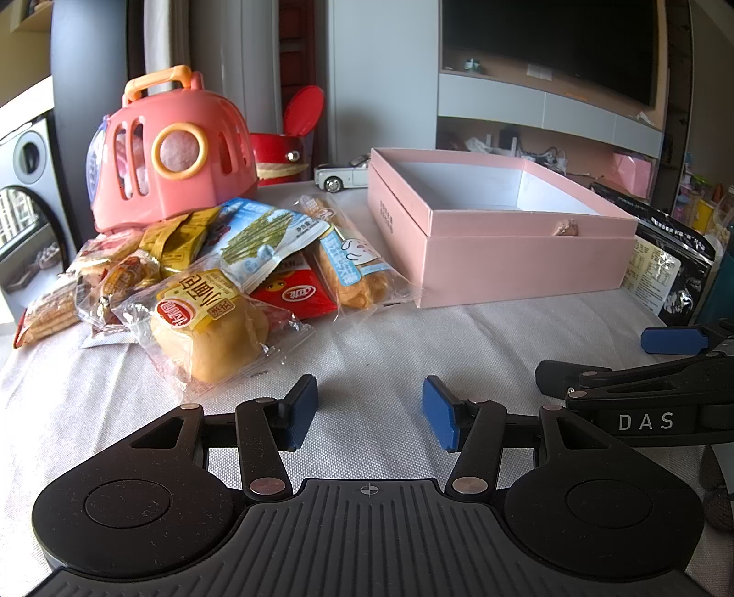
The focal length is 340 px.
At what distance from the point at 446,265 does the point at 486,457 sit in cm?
14.8

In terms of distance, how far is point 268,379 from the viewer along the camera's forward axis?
0.172 meters

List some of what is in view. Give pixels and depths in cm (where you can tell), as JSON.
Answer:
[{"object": "clear-wrapped bun", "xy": [209, 329]}, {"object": "long pastry", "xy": [349, 262], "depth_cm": 21.4}, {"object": "pink box", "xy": [519, 267], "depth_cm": 21.4}, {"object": "pale woven cloth", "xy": [376, 340], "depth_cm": 19.8}, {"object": "white toy car", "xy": [342, 177], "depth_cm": 41.6}, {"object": "coral toy carrier", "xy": [170, 152], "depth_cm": 27.5}]

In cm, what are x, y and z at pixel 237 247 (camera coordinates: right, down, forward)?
(-9.6, -4.1, 23.9)

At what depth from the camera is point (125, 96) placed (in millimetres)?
266

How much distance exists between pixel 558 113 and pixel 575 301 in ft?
5.518

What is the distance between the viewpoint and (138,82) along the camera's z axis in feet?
0.840

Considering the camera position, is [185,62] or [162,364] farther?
[185,62]

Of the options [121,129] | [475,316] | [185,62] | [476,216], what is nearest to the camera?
[476,216]

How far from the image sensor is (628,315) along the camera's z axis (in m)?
0.216

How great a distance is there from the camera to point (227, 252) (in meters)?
0.239

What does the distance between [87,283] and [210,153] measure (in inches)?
6.77

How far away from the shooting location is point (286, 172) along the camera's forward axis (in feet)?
2.981

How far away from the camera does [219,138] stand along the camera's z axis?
0.977 feet

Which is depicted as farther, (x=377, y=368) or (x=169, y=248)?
(x=169, y=248)

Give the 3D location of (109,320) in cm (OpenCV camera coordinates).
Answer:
(-17.6, 1.2, 18.5)

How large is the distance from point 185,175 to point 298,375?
24.4cm

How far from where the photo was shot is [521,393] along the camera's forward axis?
0.535 feet
